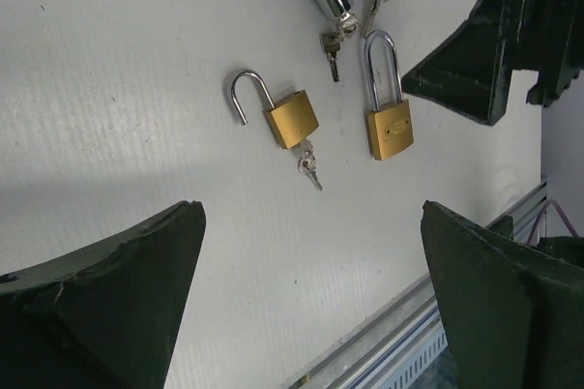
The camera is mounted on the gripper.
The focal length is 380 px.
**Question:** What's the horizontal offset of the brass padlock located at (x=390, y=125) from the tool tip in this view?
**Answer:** The off-center distance of the brass padlock located at (x=390, y=125) from the gripper centerline is 0.073 metres to the right.

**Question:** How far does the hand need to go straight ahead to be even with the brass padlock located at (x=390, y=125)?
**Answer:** The gripper's remaining advance to be level with the brass padlock located at (x=390, y=125) is 0.174 metres.

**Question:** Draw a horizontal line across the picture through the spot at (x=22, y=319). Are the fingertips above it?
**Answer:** Yes.

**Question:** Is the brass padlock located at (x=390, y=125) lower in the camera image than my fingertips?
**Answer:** No.

